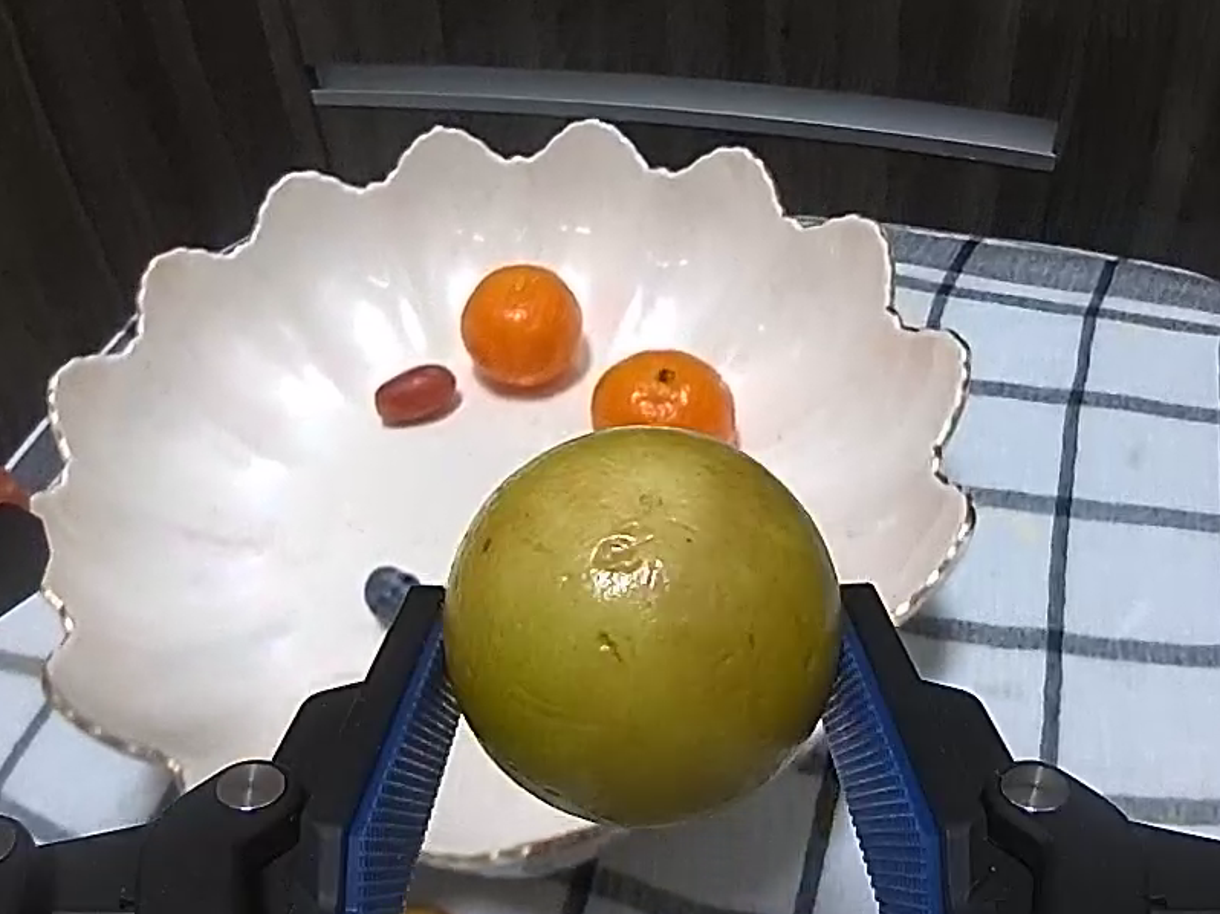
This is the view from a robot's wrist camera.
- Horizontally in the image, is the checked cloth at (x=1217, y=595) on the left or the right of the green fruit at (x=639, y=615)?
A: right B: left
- A
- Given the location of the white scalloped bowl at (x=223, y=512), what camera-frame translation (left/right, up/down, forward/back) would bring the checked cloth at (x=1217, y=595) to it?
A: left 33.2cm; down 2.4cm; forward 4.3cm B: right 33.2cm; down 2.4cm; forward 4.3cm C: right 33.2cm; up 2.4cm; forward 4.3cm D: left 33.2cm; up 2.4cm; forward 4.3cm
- D
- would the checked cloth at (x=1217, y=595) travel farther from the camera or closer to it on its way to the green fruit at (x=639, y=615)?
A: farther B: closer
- B
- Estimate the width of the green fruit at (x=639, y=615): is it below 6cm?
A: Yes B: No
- A
